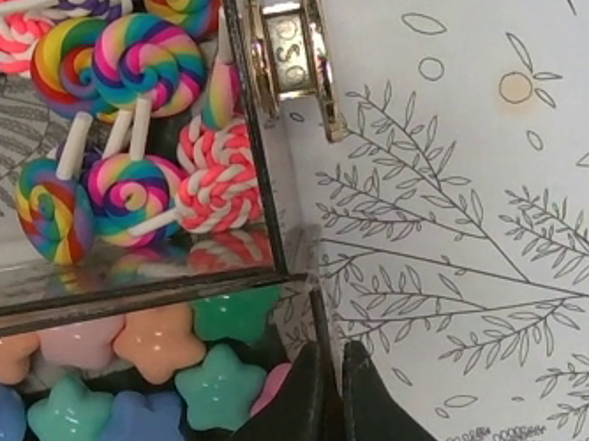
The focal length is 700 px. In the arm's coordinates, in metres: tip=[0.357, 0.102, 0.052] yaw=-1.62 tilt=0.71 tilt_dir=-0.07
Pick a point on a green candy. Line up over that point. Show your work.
Green candy: at (223, 316)
Where the gripper would land: (336, 312)
Gap right in the picture ≈ -0.027 m
Gap up in the picture ≈ 0.005 m
Picture right, in the arm's axes = (cos(yaw), sin(yaw)) = (cos(-1.62), sin(-1.62)) = (-0.049, -0.999)
Picture up, in the arm's axes = (-sin(yaw), cos(yaw)) = (0.999, -0.049)
Move = gap right × picture right + gap up × picture up = -0.027 × (-0.049, -0.999) + 0.005 × (0.999, -0.049) = (0.006, 0.027) m
New position = tip + move = (0.357, 0.102) + (0.006, 0.027) = (0.363, 0.129) m
Length of the move = √(0.006² + 0.027²) = 0.028 m
Lined up already (within 0.02 m)? 0.028 ≥ 0.02, so no
